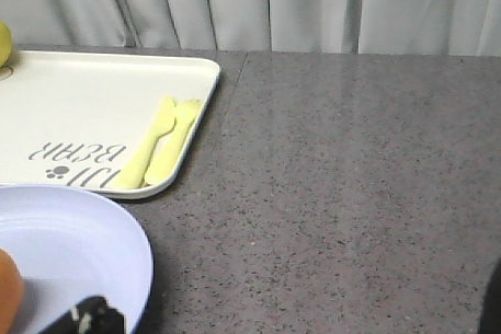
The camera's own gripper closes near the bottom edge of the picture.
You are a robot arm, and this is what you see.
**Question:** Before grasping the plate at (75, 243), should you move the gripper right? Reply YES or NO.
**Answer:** NO

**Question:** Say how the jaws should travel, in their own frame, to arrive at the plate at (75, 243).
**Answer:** left by 16.3 centimeters, down by 11.4 centimeters, forward by 26.4 centimeters

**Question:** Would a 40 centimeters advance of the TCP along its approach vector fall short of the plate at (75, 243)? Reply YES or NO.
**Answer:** NO

